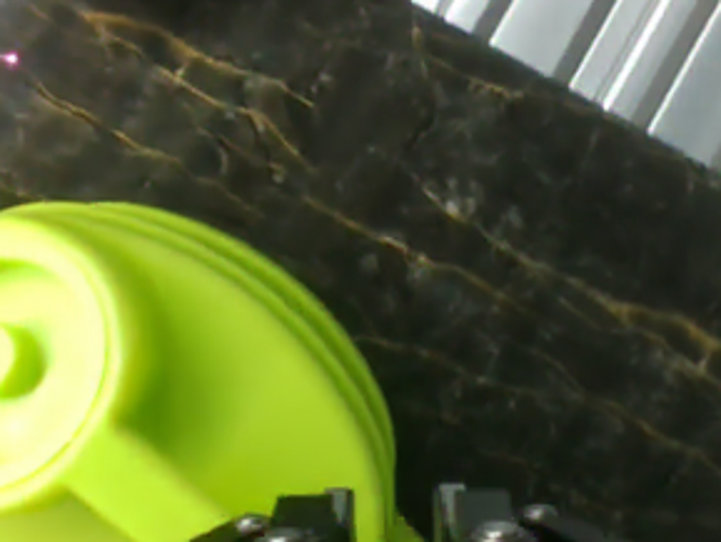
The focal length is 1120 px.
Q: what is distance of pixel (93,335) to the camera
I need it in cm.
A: 31.2 cm.
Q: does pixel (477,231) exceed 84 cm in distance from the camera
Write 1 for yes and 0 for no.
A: 0
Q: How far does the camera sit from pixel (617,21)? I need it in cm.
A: I'd say 48.6 cm.
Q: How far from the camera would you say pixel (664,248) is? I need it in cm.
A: The camera is 48.5 cm from pixel (664,248).
